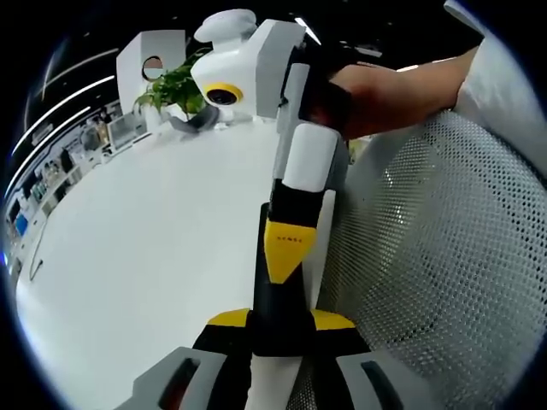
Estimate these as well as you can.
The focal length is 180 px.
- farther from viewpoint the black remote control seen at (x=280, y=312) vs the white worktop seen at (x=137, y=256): The white worktop.
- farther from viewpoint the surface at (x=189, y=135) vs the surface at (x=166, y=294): The surface at (x=189, y=135).
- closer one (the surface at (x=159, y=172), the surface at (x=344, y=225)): The surface at (x=344, y=225).
